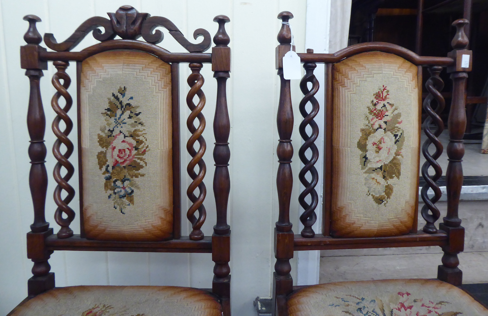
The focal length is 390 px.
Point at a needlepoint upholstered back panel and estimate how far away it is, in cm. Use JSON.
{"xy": [127, 146], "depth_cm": 84.2}
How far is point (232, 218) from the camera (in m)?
1.15
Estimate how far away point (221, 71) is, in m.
0.84
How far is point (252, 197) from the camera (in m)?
1.15
